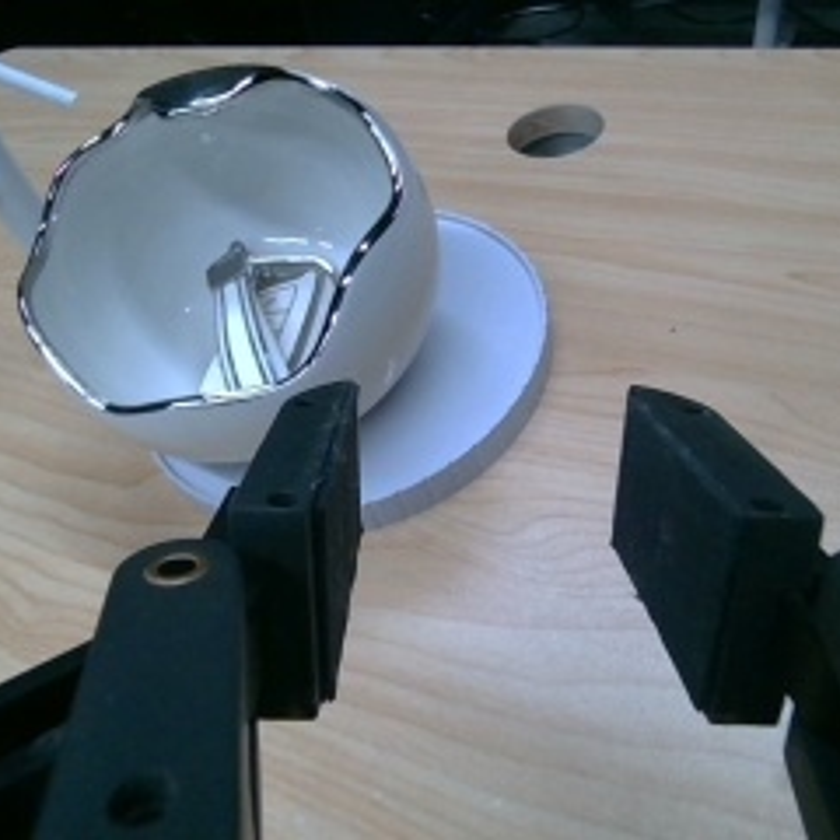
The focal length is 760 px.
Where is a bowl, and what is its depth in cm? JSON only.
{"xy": [141, 246], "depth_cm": 29.2}
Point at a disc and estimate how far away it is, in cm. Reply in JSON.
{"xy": [484, 344], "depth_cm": 28.6}
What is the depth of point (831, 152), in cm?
33.3
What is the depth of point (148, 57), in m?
0.579
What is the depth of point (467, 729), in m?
0.213
